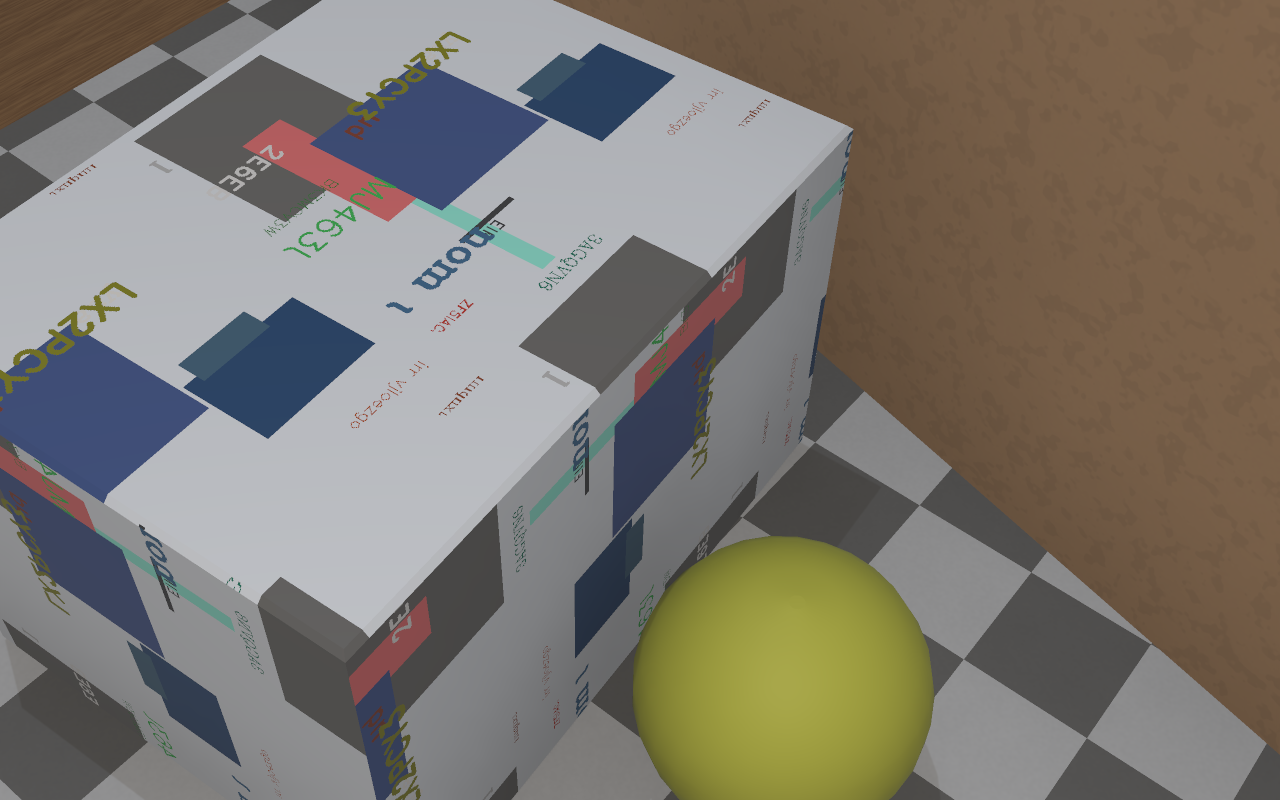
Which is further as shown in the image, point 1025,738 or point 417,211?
point 1025,738

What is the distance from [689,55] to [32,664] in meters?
0.144

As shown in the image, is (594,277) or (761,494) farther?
(761,494)

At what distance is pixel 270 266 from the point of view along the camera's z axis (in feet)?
0.602

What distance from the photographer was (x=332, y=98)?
20.5 centimetres

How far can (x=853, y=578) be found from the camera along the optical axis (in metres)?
0.192

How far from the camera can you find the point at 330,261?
18.4 cm

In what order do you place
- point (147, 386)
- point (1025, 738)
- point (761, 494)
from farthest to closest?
point (761, 494) → point (1025, 738) → point (147, 386)

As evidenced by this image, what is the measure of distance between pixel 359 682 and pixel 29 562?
2.48 inches

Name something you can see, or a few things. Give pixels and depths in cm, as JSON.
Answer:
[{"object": "ball", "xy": [782, 677], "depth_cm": 18.2}]

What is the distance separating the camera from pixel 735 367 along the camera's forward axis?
0.683 feet

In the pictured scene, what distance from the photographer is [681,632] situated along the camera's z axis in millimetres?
190

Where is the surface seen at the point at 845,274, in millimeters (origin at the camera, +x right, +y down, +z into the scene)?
(34, -21, 252)

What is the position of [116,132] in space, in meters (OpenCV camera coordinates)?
(-0.105, -0.054, 0.305)

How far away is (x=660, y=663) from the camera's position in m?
0.191

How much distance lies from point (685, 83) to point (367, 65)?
0.145 ft

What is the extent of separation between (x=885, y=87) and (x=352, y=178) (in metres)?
0.080

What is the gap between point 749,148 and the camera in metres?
0.201
